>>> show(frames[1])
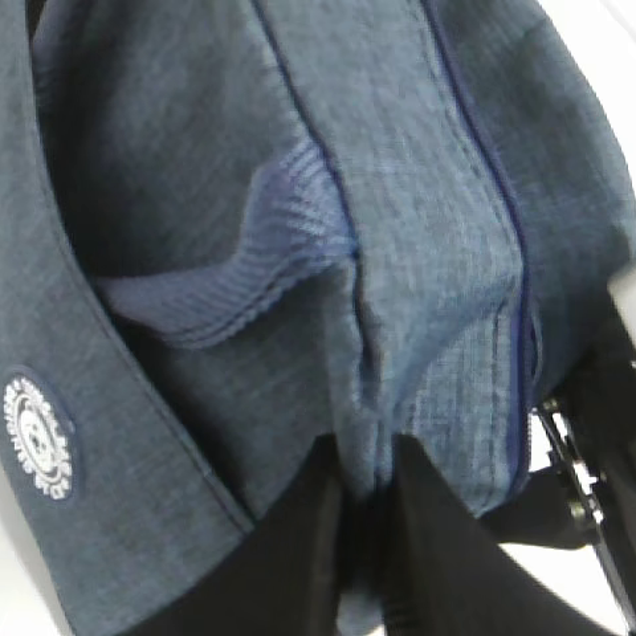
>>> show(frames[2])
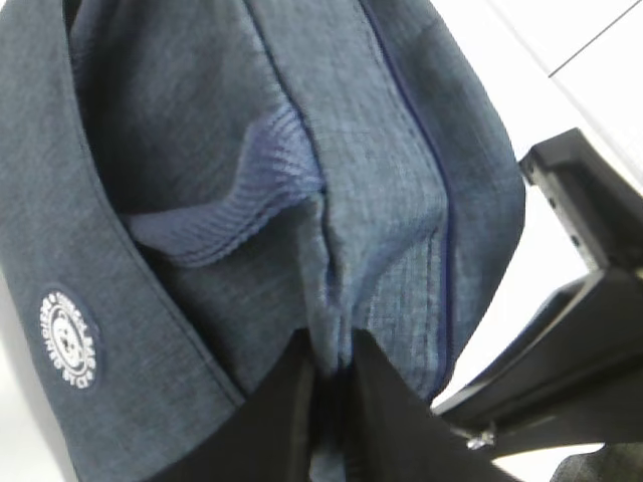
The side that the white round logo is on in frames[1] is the left.
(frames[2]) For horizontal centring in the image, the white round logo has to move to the right.
